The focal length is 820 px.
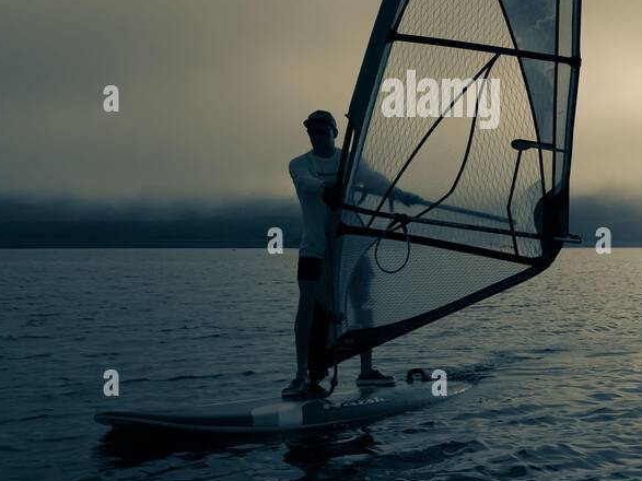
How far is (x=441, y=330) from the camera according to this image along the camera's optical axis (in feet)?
82.9

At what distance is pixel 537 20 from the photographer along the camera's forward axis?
8638mm

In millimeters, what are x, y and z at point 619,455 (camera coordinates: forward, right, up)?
(9218, 3408, -2447)

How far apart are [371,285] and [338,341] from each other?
83cm

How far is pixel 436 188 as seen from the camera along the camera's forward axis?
30.0 ft

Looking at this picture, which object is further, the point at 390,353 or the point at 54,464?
the point at 390,353

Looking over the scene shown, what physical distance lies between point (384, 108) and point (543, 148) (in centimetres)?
188

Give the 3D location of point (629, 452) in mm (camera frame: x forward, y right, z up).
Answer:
(9375, 3587, -2457)

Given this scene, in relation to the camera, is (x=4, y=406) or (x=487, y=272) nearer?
(x=487, y=272)

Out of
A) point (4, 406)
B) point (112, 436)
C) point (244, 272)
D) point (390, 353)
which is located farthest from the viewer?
point (244, 272)

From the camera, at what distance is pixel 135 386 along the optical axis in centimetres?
1503

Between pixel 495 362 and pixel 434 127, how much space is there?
31.7 feet

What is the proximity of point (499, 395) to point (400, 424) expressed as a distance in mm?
2985

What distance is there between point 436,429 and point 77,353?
465 inches

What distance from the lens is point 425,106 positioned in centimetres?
886

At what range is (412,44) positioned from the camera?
8445 mm

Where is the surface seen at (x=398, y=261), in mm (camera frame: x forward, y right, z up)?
(9450, 911, -237)

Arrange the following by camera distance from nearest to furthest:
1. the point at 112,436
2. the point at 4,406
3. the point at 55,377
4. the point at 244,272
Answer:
the point at 112,436 < the point at 4,406 < the point at 55,377 < the point at 244,272

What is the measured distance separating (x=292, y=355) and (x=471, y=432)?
8.52 meters

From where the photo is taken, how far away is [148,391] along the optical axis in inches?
568

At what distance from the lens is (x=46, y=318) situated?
3108 cm

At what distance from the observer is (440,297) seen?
956cm

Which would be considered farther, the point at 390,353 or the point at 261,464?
the point at 390,353
